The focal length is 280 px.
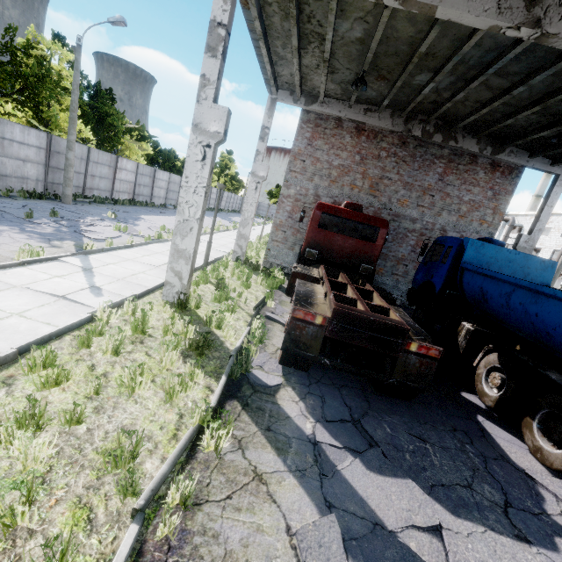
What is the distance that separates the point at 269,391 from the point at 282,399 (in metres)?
0.28

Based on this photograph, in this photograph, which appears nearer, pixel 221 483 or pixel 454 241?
pixel 221 483

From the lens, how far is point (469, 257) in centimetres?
886

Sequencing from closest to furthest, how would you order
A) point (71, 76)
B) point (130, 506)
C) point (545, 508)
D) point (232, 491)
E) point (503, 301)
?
point (130, 506)
point (232, 491)
point (545, 508)
point (503, 301)
point (71, 76)

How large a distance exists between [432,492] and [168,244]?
1350 centimetres

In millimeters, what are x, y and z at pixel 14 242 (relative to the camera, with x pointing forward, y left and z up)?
(8555, 8114, 1163)

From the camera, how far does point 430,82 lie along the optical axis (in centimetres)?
910

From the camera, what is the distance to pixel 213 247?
16406 mm

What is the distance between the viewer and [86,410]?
3.57 m

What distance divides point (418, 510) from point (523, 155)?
14.8m

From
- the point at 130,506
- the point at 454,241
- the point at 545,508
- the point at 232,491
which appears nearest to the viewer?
the point at 130,506

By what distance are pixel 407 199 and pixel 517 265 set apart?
19.8 feet

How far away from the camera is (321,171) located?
44.8ft

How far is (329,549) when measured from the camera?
2.74m

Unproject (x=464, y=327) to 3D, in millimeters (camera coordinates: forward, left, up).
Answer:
(7645, -4981, -1254)

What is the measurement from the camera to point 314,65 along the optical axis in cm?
994

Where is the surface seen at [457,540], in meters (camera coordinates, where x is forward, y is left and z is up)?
(3.15, -1.97, -2.91)

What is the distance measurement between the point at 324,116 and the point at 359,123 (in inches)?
66.5

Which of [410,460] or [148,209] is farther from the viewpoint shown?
[148,209]

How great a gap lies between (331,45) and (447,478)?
35.5ft

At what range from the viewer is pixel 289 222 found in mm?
14320

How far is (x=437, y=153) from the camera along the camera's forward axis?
13.0m

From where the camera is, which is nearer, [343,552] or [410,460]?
[343,552]
